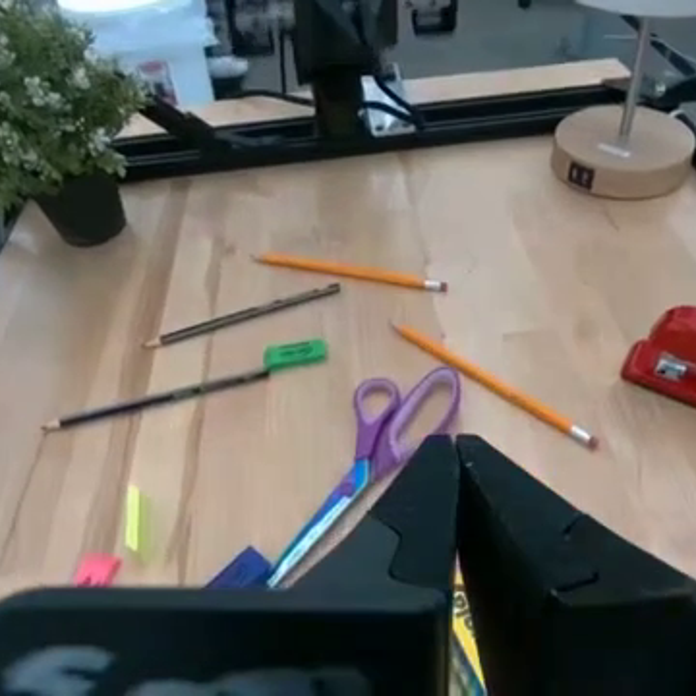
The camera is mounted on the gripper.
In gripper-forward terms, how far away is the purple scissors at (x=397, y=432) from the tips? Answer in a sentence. The purple scissors at (x=397, y=432) lie ahead of the gripper tips, along the gripper axis, by 29.6 centimeters.
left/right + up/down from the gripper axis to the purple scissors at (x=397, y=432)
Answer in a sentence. The sideways and vertical offset from the gripper's axis to the purple scissors at (x=397, y=432) is 0.7 centimeters left and 15.3 centimeters down.
